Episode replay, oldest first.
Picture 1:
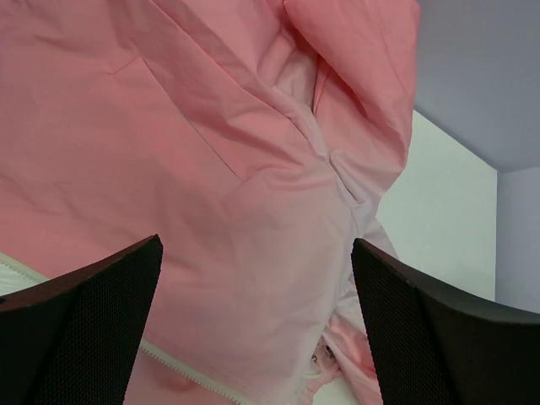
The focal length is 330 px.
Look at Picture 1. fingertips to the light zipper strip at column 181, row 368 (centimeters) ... 21.3
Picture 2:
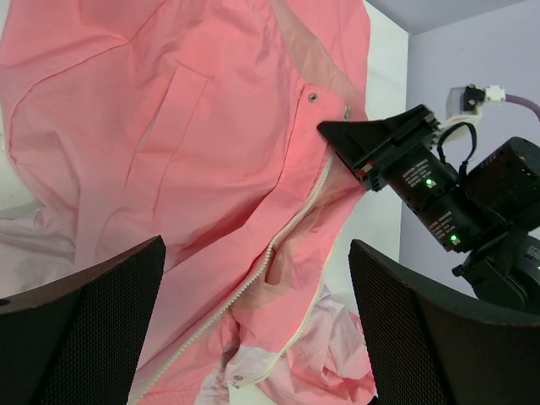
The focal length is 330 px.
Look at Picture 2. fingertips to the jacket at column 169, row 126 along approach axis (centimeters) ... 17.5
